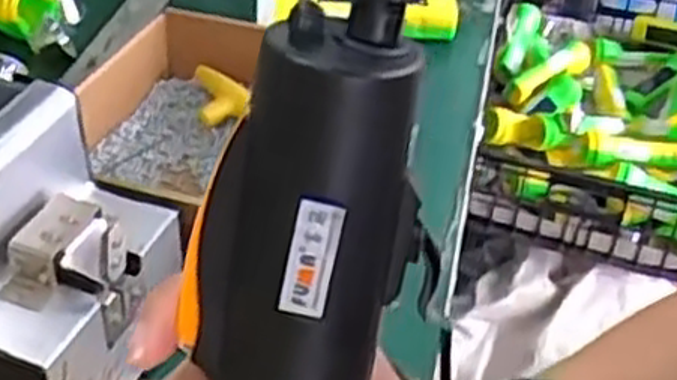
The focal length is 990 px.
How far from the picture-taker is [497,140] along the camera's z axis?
1.39 meters

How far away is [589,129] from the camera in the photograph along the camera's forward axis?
136.9 centimetres

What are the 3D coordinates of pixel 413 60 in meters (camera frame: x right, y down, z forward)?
(0.016, -0.029, 0.218)

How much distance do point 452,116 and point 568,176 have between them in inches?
20.10

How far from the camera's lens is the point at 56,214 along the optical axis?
1.625 feet

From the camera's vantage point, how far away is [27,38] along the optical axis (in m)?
0.83

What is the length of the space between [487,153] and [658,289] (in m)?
0.29

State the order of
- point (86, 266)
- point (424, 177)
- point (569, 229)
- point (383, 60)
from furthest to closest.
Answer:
point (569, 229) → point (424, 177) → point (86, 266) → point (383, 60)

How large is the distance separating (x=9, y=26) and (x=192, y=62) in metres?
0.20

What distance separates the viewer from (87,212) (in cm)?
50.3

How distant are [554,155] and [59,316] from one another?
96.1cm

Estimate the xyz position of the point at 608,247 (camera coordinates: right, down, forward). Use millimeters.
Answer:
(345, 72, 1286)

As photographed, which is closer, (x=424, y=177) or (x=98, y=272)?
(x=98, y=272)

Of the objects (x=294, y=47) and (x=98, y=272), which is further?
(x=98, y=272)

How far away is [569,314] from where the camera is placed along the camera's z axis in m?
1.31

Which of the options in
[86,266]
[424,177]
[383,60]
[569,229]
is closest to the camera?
[383,60]

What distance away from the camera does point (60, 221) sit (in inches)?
19.36

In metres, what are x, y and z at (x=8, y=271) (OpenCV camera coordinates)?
(-0.163, 0.040, 0.489)

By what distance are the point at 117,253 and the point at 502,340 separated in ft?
3.07

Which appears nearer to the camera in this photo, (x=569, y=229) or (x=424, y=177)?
(x=424, y=177)

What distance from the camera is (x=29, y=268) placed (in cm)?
48.9

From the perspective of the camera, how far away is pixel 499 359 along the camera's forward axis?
1377mm

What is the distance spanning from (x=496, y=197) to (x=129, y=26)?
611mm
